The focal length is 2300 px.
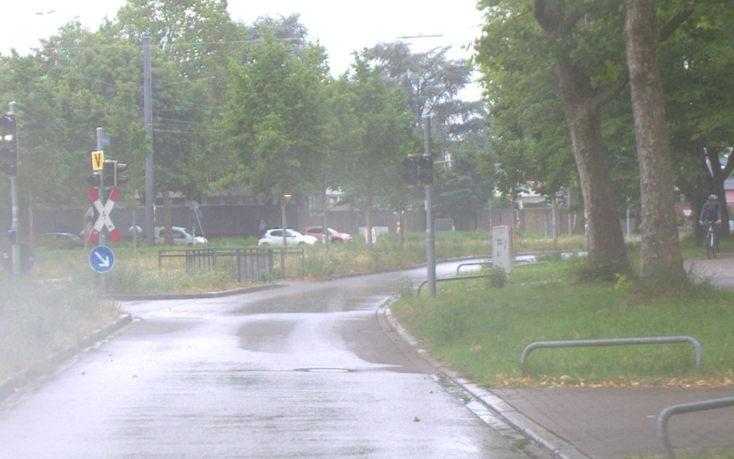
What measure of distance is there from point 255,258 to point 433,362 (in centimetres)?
4101

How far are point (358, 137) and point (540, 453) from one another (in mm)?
60881

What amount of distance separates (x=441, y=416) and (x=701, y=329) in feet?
25.5

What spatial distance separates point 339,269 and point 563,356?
4378cm

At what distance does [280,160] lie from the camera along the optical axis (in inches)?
2766

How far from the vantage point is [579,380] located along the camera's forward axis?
21662 mm

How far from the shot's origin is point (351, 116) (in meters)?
69.9

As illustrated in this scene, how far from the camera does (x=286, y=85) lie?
70075 mm

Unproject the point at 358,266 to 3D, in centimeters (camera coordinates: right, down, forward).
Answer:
(-26, 112, 6945)

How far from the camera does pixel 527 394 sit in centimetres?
2057

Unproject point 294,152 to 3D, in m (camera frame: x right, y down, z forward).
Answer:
(-2.17, -2.29, 69.17)

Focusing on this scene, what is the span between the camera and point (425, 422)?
17.9m

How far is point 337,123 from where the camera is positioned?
69643 mm

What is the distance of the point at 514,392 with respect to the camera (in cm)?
2068

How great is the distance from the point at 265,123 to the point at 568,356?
48.4 metres

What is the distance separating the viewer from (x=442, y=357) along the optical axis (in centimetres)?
2705

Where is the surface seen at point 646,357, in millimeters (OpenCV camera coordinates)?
(2685, 1222, 22273)
